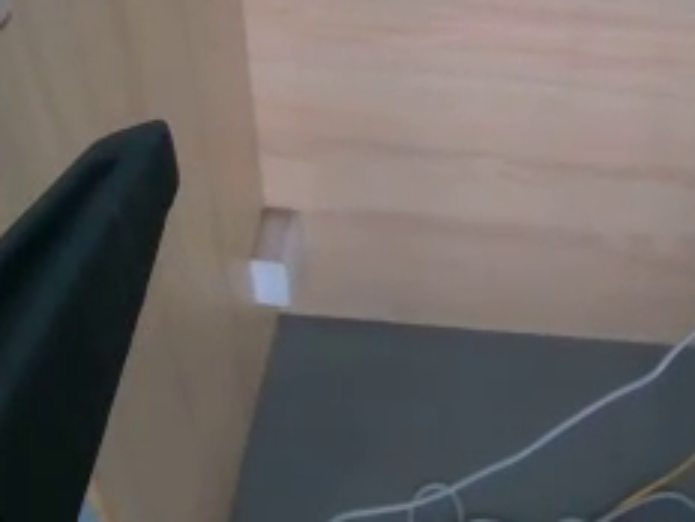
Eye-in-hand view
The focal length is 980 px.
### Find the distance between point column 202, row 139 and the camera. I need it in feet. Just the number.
3.0

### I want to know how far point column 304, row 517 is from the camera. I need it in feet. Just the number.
4.1

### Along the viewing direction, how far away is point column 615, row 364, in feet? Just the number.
4.3

